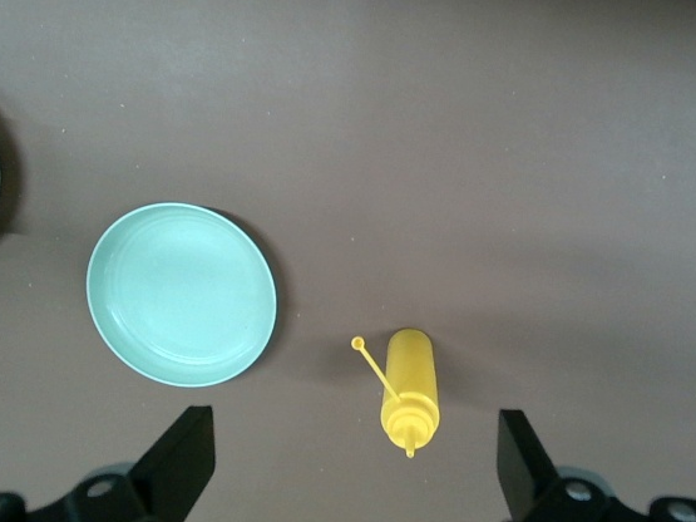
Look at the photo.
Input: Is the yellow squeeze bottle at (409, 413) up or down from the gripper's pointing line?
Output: Down.
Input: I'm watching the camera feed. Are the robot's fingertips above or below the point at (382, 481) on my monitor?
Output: Above.
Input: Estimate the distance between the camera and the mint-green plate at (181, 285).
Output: About 514 millimeters.
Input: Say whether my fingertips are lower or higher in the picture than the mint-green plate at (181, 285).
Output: Lower.
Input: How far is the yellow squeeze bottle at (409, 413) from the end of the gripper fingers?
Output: About 231 millimeters.
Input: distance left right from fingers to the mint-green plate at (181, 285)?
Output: 210 millimeters left.
